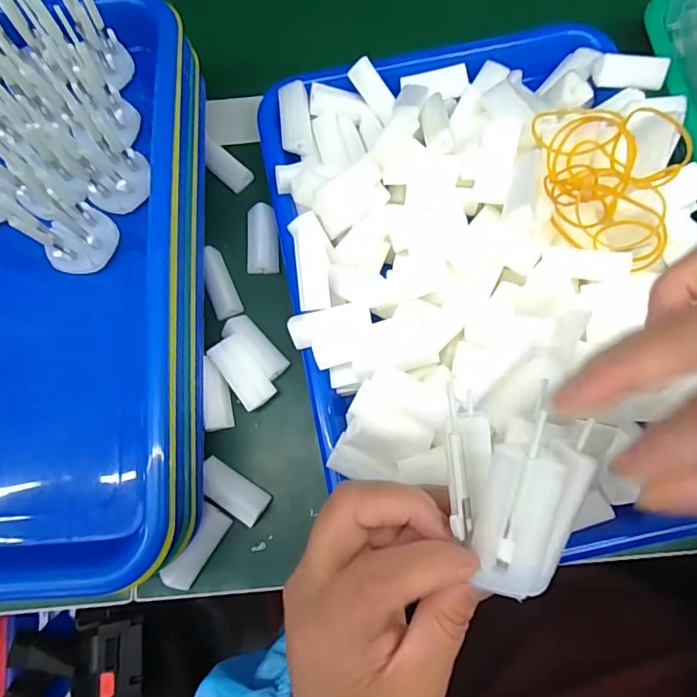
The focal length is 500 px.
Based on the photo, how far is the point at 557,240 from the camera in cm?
30.1

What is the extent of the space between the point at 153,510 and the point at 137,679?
42.5cm

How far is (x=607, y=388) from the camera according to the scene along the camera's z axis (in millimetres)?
151

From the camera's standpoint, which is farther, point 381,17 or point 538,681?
point 381,17

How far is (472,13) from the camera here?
31.76 inches

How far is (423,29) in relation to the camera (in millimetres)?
841

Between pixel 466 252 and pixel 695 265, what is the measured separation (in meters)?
0.15

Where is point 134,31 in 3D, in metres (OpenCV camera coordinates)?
(-0.136, -0.202, 0.317)

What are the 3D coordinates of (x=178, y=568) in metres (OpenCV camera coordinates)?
(-0.096, 0.124, 0.280)

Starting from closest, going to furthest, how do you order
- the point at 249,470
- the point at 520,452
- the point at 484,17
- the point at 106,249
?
the point at 520,452 → the point at 106,249 → the point at 249,470 → the point at 484,17

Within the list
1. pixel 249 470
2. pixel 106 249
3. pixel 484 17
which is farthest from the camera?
pixel 484 17

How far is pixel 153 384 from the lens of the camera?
238 millimetres

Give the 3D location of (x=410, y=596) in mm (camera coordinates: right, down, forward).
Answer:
(20, 79, 158)

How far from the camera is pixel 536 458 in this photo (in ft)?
0.52

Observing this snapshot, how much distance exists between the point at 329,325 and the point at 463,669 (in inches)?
8.70

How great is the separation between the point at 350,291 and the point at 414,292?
0.04 metres

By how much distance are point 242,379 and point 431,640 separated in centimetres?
17.6

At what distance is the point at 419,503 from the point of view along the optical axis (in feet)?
0.61

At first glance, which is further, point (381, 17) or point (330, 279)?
point (381, 17)

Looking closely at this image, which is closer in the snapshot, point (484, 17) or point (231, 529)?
point (231, 529)

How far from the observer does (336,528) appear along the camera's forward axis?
0.18m

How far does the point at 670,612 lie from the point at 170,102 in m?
0.43

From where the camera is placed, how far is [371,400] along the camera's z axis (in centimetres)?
25.1
